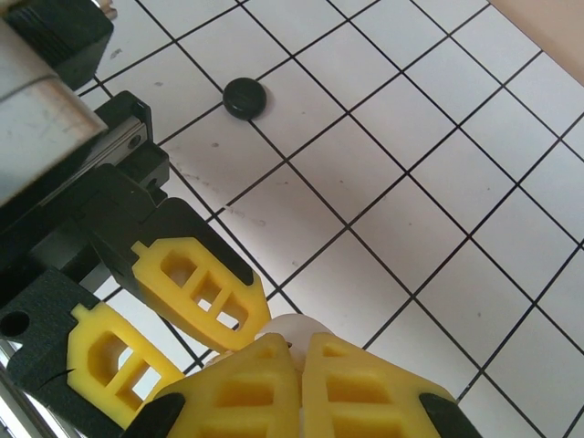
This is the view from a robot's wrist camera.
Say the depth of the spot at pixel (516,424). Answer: The spot at pixel (516,424) sits about 0.353 metres away.
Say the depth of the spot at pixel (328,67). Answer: The spot at pixel (328,67) sits about 0.444 metres away.
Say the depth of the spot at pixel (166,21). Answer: The spot at pixel (166,21) sits about 0.432 metres away.
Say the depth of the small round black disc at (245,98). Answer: The small round black disc at (245,98) sits about 0.395 metres away.
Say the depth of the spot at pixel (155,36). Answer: The spot at pixel (155,36) sits about 0.424 metres away.
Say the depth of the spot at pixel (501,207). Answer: The spot at pixel (501,207) sits about 0.421 metres away.
